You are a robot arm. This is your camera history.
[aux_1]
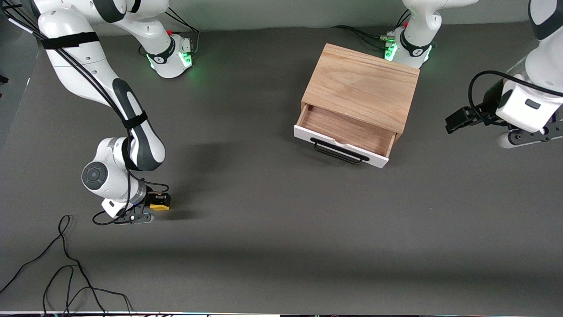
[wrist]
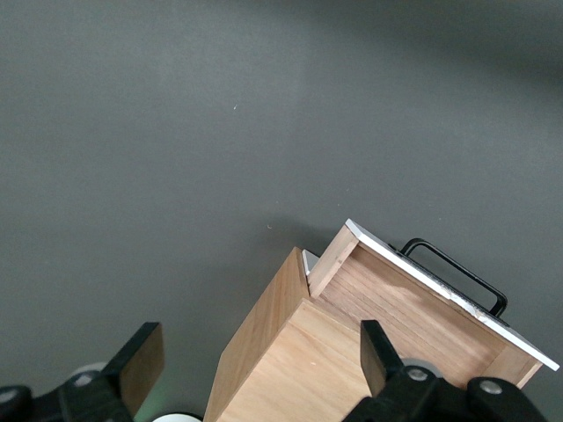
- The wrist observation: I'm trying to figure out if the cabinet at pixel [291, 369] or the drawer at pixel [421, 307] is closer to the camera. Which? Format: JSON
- {"estimate": "cabinet"}
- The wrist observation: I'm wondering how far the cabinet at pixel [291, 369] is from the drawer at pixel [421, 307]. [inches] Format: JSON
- {"estimate_in": 8.3}
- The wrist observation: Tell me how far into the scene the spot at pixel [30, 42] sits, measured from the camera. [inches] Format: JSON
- {"estimate_in": 20.6}
